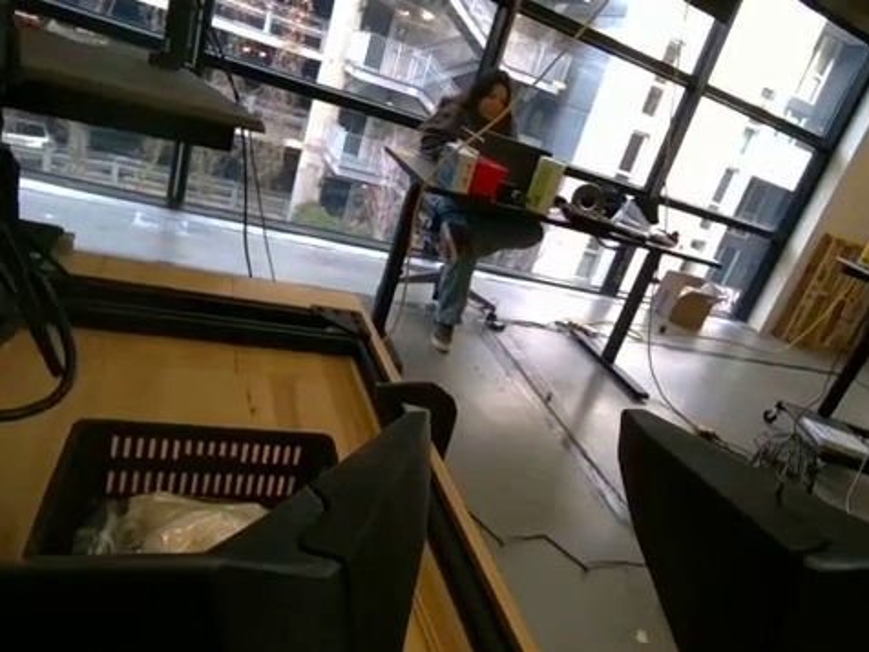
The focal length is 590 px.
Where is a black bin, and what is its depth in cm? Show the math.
Pixel: (125, 459)
Endpoints: (44, 495), (306, 432)
Apparent span = √((306 - 44)² + (495 - 432)²) = 269 px
Real span ≈ 15.1 cm
Distance = focal length × real span / apparent span = 590 × 15.1 / 269 = 33.1 cm
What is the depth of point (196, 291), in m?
0.646
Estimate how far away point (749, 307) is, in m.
5.182
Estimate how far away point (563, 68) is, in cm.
368.7
